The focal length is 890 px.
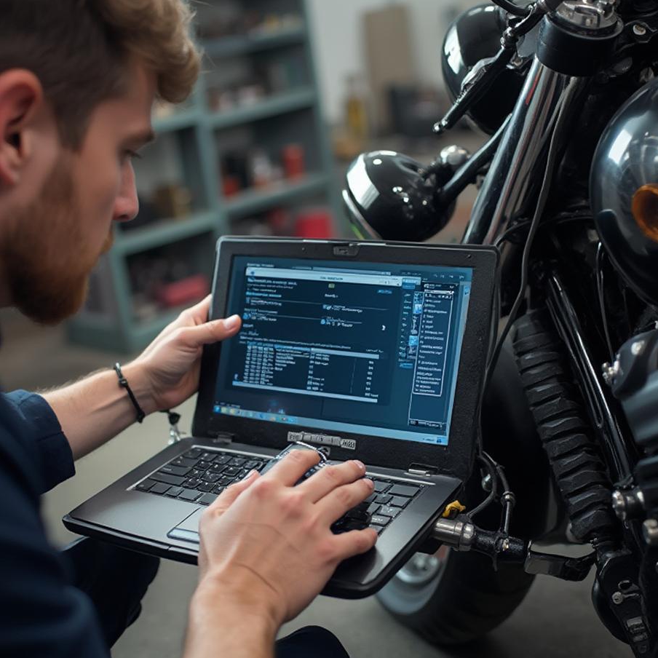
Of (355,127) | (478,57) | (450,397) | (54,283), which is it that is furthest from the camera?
(355,127)

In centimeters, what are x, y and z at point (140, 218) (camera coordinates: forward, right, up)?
(368, -78, 46)

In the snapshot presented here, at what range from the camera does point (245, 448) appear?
3.73 ft

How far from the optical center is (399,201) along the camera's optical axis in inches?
49.7

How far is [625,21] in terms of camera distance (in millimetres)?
920

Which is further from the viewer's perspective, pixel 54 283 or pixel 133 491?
pixel 133 491

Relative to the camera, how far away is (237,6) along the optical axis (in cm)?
439

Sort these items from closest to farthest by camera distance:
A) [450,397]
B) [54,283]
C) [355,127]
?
1. [54,283]
2. [450,397]
3. [355,127]

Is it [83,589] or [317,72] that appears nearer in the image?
[83,589]

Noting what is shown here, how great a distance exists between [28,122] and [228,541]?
1.31 feet

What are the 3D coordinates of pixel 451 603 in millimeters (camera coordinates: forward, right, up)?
(1382, 190, -426)

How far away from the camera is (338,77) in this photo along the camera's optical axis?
6404 millimetres

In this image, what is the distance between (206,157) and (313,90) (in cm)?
82

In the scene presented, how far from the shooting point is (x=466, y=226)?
121 cm

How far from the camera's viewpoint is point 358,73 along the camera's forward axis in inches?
254

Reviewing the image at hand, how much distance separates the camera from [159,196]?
384 cm

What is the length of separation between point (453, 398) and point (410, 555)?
221 millimetres

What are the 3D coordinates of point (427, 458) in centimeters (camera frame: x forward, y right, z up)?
(103, 11, -15)

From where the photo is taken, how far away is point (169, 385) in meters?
1.22

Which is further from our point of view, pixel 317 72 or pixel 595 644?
pixel 317 72

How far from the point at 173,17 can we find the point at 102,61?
0.11 meters

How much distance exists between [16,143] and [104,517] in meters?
0.47

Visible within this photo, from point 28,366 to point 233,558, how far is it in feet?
9.46
